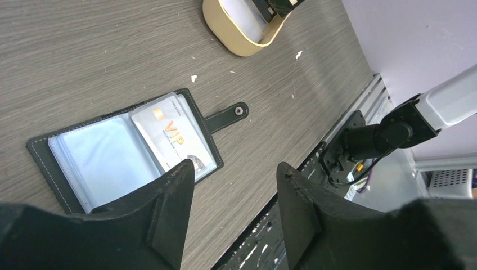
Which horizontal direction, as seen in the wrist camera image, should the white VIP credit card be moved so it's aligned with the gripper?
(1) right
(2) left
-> (1) right
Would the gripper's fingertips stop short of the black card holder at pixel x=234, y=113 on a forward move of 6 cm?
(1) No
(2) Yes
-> (2) Yes
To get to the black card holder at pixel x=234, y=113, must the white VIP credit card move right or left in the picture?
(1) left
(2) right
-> (2) right
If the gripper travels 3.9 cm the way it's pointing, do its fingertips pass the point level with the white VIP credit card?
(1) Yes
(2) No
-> (2) No
